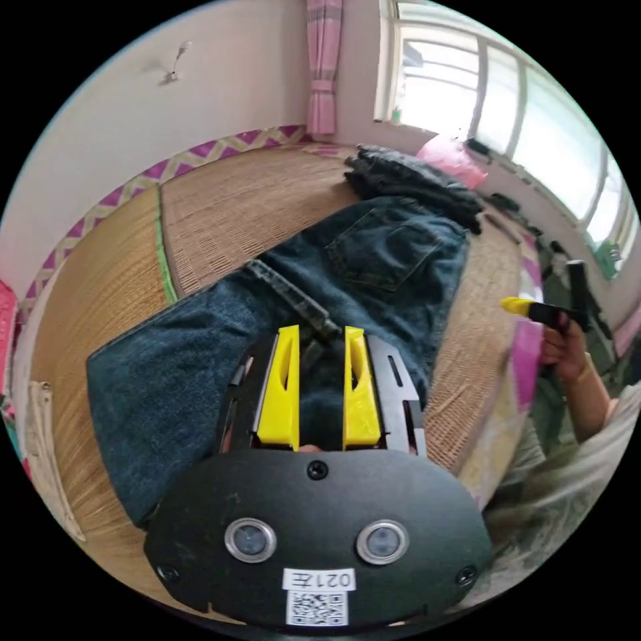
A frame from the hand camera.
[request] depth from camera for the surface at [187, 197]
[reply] About 0.501 m
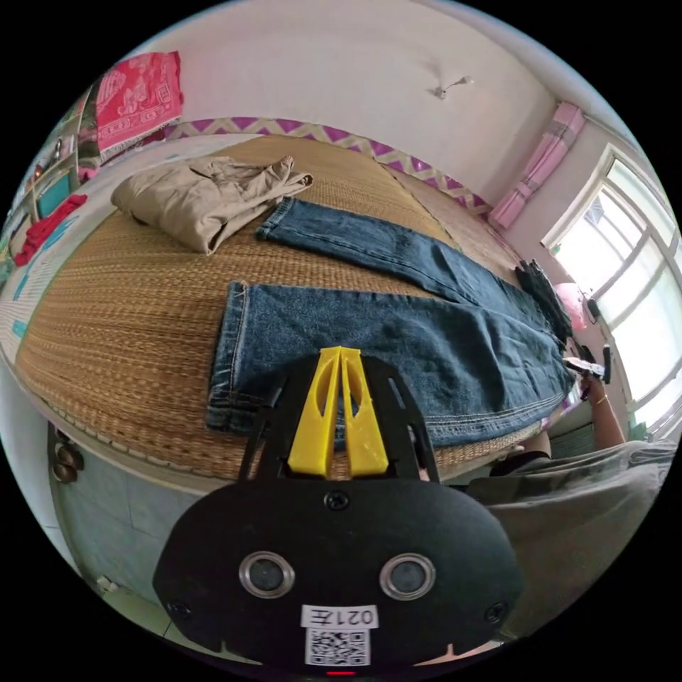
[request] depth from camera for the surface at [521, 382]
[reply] About 0.252 m
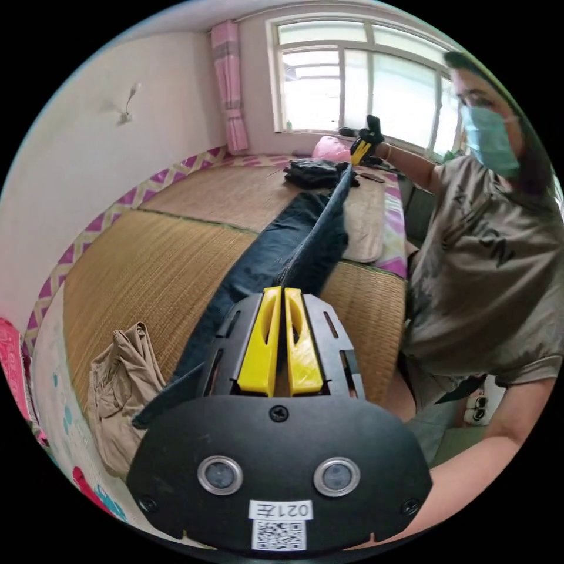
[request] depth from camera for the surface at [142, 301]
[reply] About 0.399 m
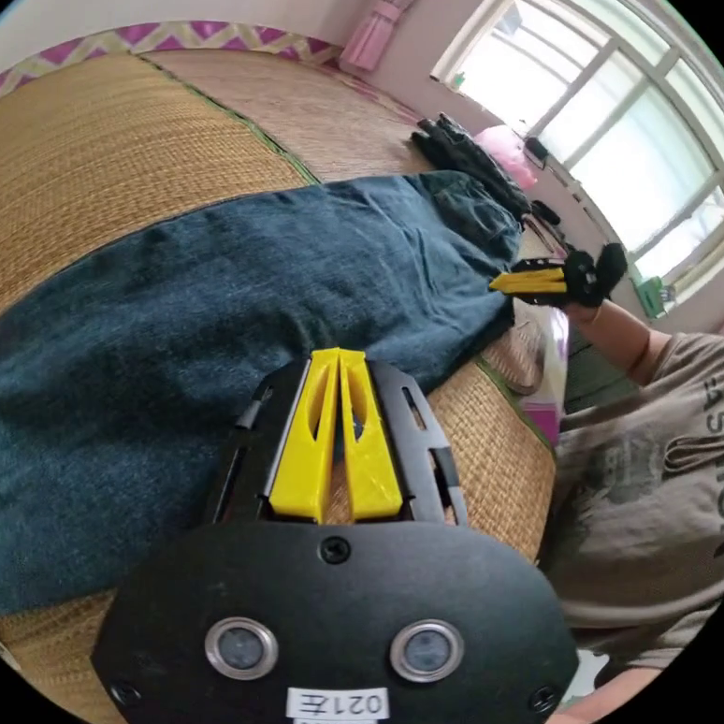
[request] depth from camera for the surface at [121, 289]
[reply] About 0.116 m
